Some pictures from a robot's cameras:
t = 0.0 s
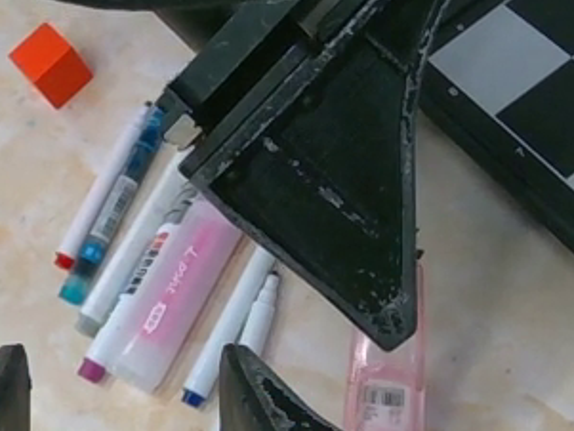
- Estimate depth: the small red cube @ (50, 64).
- It's about 37.0 centimeters away.
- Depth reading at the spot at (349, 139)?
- Roughly 24.3 centimeters from the viewpoint.
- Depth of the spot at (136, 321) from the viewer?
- 32.1 centimeters from the camera.
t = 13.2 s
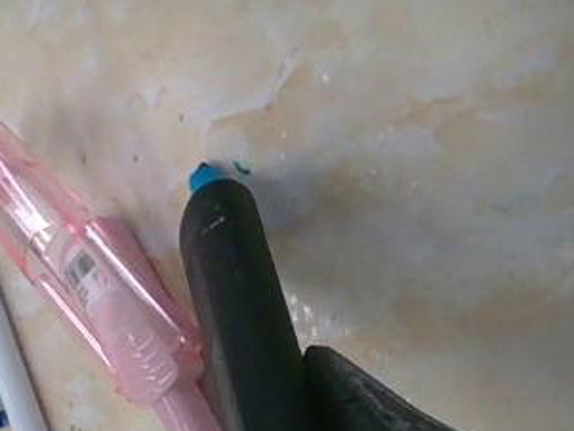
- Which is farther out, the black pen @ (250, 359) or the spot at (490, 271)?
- The spot at (490, 271) sits farther back.
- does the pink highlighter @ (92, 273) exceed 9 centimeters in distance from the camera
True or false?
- True
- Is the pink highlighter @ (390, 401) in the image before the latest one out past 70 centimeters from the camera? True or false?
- False
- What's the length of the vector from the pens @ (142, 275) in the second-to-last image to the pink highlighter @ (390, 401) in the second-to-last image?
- About 10.8 centimeters apart.
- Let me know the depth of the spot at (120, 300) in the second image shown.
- About 19.8 centimeters from the camera.
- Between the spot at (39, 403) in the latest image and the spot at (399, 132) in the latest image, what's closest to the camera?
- Should be the spot at (399, 132) in the latest image.
